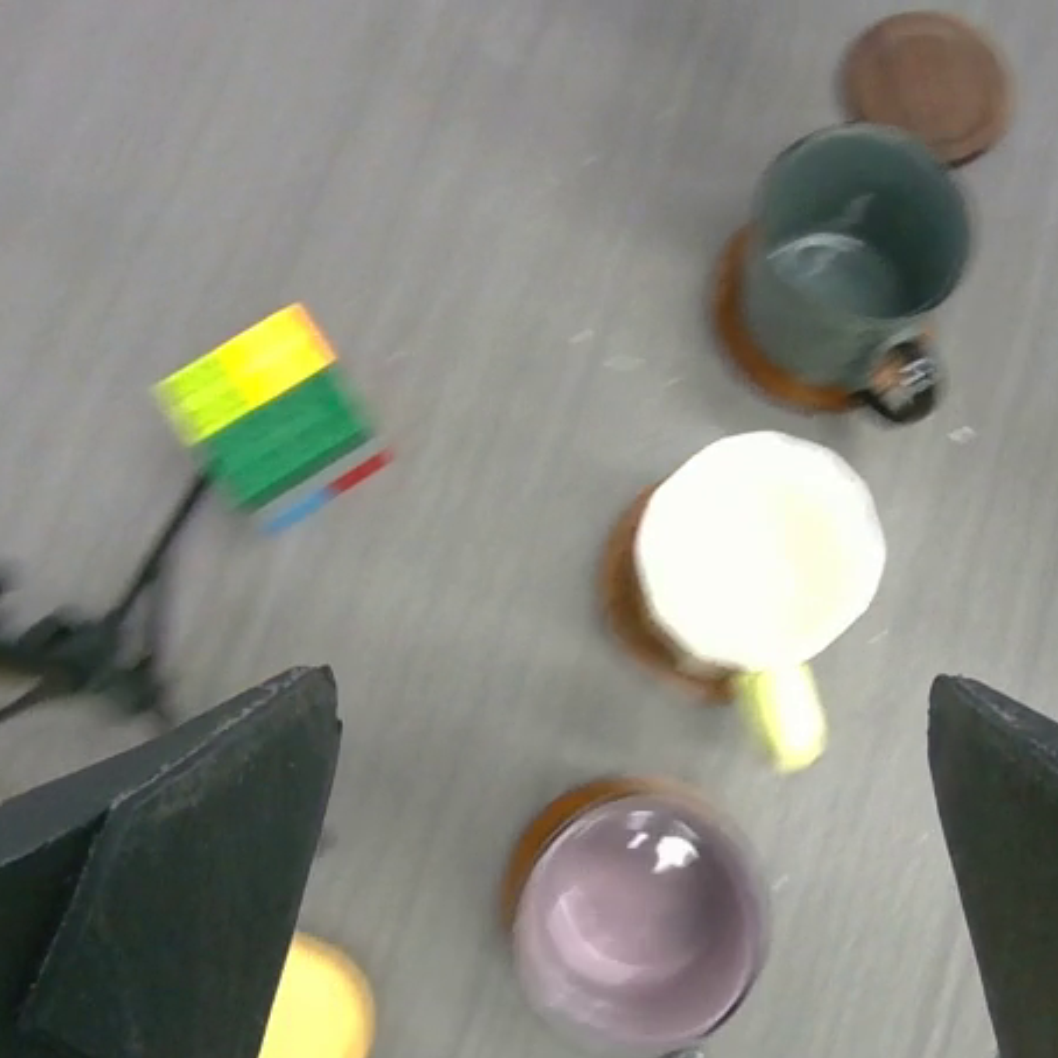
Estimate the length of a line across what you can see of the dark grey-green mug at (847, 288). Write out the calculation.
Actual size ~ 11.2 cm
Endpoints: (824, 387), (886, 126)
Apparent size = sqrt((886 - 824)**2 + (387 - 126)**2) = 268 px
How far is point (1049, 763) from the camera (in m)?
0.103
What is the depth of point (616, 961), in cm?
41.1
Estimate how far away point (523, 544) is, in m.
0.477
